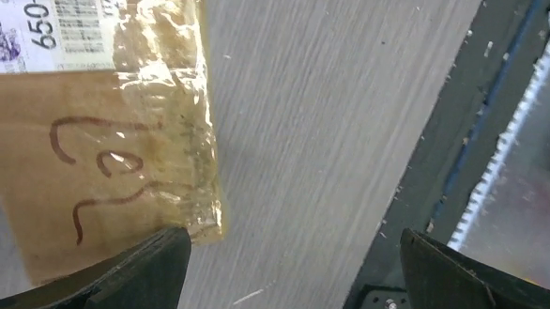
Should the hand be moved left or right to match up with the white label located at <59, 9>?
left
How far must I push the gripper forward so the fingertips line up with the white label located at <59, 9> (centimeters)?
2.8
